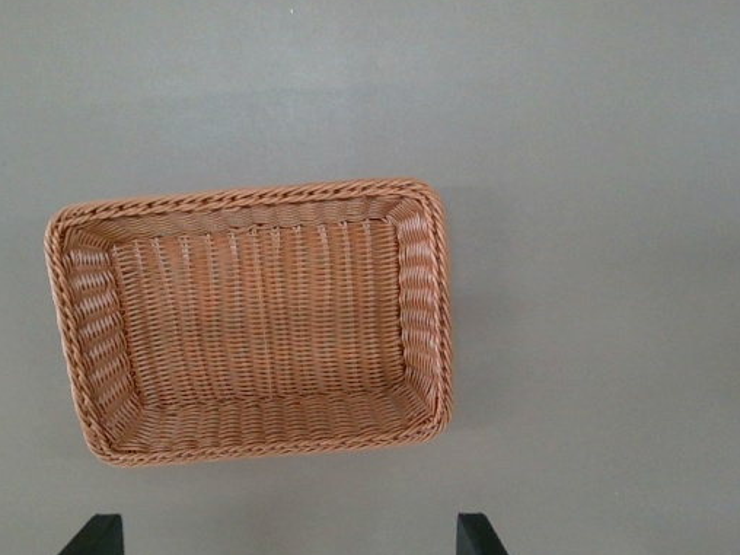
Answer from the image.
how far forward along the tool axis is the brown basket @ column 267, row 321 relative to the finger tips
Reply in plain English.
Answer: 39.8 centimeters along the approach axis.
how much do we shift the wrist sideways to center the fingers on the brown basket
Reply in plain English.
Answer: Best guess: 5.0 centimeters left.
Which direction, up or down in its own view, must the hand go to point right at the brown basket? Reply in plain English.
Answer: Shift up.
